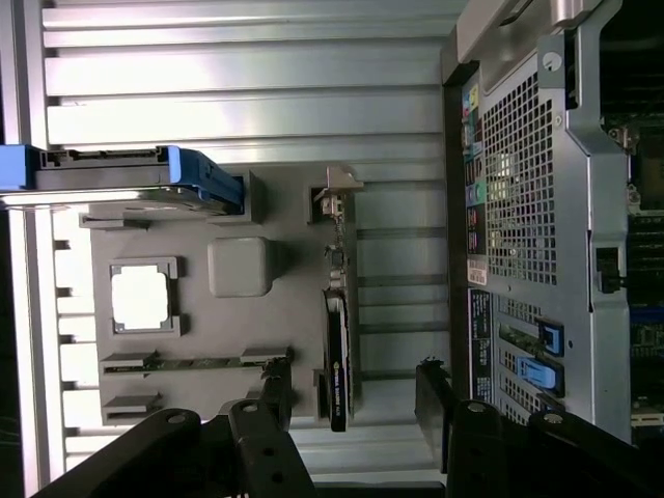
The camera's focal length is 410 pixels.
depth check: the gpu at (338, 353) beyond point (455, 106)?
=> no
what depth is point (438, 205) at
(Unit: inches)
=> 13.4 inches.
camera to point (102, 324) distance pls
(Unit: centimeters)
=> Maybe 33.3 centimeters.
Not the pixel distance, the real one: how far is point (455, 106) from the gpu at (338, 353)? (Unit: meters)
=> ~0.211 meters
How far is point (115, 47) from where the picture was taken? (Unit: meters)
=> I'd estimate 0.339 meters.
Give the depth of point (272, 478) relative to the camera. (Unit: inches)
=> Depth: 2.9 inches.
